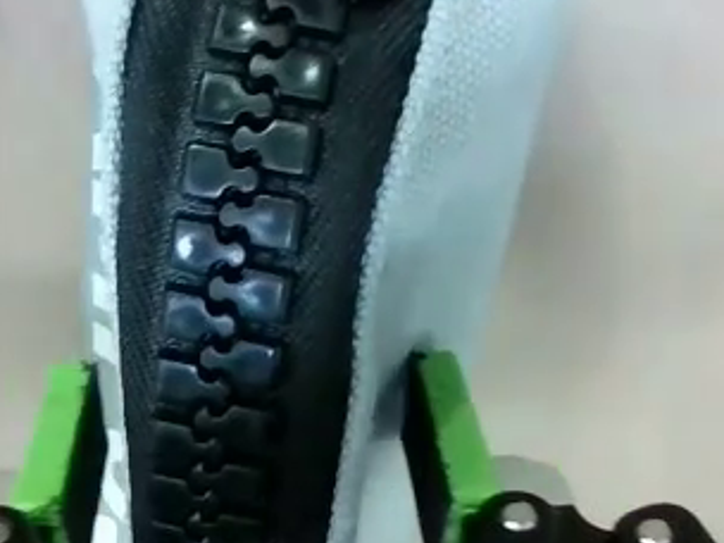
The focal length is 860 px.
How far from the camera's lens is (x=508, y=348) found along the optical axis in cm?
20.7

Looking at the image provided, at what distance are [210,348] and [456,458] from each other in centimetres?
3.8

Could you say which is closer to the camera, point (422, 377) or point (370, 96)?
point (370, 96)

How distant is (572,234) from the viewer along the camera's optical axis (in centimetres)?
19.5

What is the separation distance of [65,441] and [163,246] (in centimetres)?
3.8

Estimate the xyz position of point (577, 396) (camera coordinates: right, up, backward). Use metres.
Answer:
(0.054, -0.031, -0.212)

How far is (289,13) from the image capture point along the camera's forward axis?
95 mm

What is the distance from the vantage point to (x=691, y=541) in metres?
0.103

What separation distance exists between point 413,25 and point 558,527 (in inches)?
2.61

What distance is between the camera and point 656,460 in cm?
22.1

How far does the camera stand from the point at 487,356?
20.7 cm

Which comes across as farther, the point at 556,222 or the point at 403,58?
the point at 556,222

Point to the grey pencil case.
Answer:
(503, 79)

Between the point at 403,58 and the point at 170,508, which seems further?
the point at 170,508

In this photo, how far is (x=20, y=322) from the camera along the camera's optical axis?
203mm

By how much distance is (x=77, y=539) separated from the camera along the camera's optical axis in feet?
0.372

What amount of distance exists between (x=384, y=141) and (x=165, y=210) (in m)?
0.028

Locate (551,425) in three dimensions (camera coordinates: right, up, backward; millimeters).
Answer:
(49, -39, -215)
